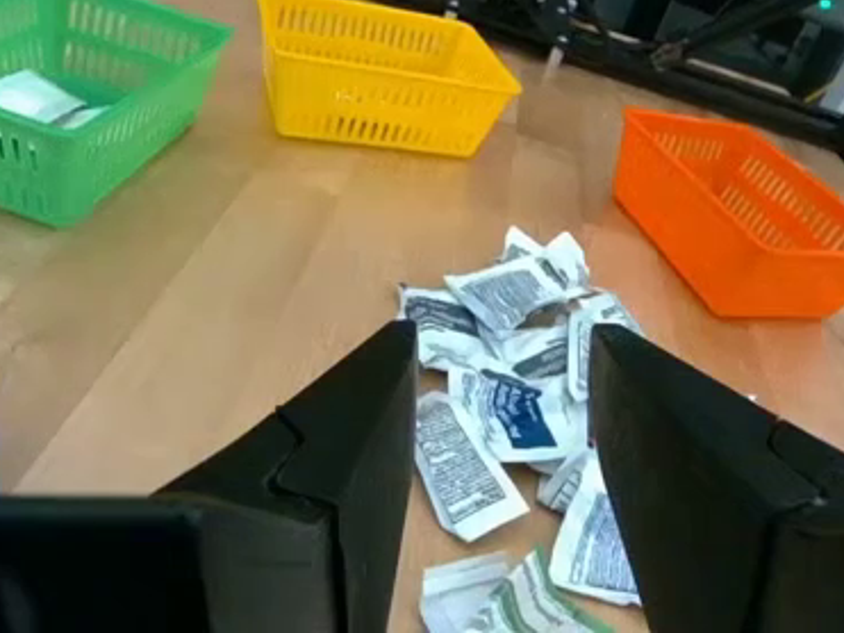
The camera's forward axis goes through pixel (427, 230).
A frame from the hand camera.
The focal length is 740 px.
Give me the signed offset of the white packet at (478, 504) from the camera along each of the axes x right, y down, z forward, in m.
=> (0.017, 0.090, 0.242)
